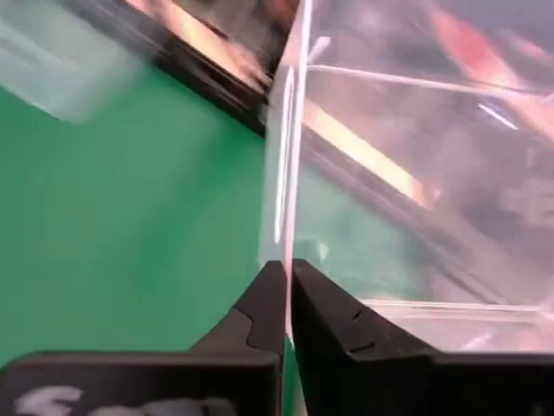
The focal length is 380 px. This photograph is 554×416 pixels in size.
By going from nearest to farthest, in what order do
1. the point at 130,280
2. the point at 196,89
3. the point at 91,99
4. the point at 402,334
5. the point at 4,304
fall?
the point at 402,334, the point at 4,304, the point at 130,280, the point at 91,99, the point at 196,89

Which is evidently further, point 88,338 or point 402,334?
point 88,338

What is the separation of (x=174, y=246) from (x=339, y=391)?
0.355m

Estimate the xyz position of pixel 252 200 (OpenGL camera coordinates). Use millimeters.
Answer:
(-34, 10, -498)

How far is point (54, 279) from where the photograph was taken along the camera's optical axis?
1.025 ft

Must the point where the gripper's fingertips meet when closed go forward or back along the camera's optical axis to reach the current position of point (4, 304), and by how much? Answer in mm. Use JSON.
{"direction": "forward", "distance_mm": 172}

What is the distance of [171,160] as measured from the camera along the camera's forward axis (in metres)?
0.459

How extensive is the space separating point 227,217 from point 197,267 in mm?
83

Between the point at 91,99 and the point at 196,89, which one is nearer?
the point at 91,99

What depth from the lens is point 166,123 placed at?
488 mm

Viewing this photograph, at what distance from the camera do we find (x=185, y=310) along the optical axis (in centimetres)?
36.5

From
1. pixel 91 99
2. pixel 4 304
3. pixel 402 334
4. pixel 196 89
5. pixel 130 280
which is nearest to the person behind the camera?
pixel 402 334

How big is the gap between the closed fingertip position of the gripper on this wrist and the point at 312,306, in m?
0.033

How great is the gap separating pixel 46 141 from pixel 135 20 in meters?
0.255

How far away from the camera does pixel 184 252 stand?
399 mm

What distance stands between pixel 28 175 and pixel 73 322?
154mm

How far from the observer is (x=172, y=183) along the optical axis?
44.1cm

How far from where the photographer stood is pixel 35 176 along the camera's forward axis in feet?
1.149

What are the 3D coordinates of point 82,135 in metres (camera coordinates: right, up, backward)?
(-0.219, 0.081, -0.405)

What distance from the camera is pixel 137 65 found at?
20.27 inches

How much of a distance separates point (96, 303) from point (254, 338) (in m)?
0.310

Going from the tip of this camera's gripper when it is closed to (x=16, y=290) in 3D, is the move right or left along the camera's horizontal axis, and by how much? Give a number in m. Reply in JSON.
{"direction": "left", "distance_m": 0.217}

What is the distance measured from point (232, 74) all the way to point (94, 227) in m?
0.340

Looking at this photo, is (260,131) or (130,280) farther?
(260,131)

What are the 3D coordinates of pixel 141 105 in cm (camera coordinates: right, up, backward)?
(-17.8, 13.4, -47.9)

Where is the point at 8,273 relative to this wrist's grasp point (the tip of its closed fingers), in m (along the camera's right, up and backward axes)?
(-0.226, -0.036, -0.185)

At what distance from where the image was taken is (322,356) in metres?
0.071
